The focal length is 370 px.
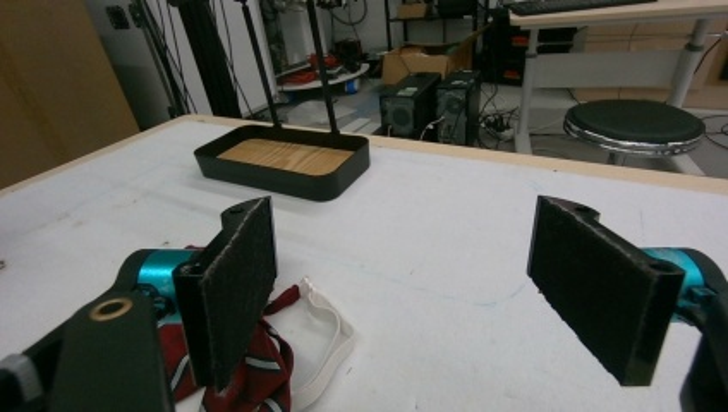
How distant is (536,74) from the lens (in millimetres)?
1691

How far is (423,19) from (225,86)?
2162 millimetres

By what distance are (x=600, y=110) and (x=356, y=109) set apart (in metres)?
1.82

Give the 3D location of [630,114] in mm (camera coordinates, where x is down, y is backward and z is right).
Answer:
(-248, -1006, 726)

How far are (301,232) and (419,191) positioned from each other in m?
0.12

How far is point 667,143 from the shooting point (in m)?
0.88

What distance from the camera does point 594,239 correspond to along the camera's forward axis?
7.7cm

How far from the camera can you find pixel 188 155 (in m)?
0.52

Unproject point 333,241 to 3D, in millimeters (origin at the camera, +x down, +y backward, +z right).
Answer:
(31, -320, -25)

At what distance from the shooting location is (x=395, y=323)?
0.785 ft

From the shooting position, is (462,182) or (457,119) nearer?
(462,182)

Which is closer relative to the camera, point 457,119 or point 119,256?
point 119,256

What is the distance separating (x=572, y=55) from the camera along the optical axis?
5.257 feet

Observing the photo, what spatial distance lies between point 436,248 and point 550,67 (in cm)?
169.5

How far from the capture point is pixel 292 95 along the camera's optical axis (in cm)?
300.5

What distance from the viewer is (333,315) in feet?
0.79

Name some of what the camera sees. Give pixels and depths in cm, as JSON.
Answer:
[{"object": "white elastic strap", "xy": [332, 332], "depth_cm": 23.8}]

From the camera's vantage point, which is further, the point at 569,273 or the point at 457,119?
the point at 457,119
